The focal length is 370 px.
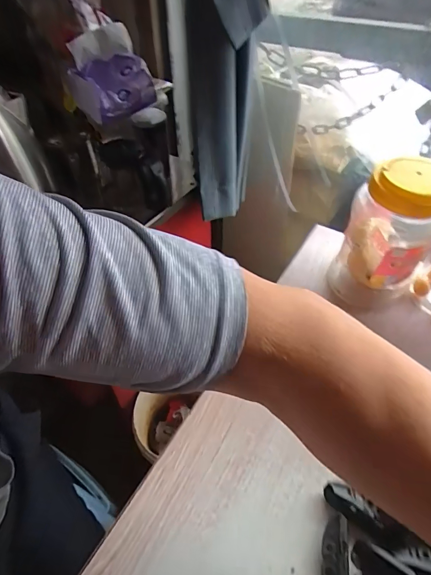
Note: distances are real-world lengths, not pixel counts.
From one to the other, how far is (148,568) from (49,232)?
0.935 ft

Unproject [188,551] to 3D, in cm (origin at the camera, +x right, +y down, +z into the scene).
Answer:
(-2.3, 22.3, 30.9)

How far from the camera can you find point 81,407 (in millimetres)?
883

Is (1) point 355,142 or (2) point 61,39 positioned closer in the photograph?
(2) point 61,39

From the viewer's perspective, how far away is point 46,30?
0.61 metres

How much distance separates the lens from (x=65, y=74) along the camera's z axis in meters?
0.63

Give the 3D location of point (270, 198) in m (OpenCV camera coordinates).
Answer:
(0.165, -0.266, 1.096)

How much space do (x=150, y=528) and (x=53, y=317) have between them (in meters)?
0.24

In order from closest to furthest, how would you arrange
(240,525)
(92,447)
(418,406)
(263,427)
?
(418,406) < (240,525) < (263,427) < (92,447)

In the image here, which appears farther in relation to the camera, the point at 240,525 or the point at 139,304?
the point at 240,525

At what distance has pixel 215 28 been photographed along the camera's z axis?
50.7 cm

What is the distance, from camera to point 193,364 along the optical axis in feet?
0.66

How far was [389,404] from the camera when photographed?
181 millimetres

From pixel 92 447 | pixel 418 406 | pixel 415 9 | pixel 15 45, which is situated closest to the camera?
pixel 418 406

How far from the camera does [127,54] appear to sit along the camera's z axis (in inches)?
23.71

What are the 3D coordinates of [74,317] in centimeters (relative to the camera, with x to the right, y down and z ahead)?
(-7.2, 1.5, 18.7)

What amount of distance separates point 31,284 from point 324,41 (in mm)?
799

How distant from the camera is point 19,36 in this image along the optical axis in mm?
638

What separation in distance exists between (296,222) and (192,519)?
3.156 ft

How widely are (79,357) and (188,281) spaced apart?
0.07 meters

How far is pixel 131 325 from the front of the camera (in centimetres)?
19.2

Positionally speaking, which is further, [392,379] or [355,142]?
[355,142]

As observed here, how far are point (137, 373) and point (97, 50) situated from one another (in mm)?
576
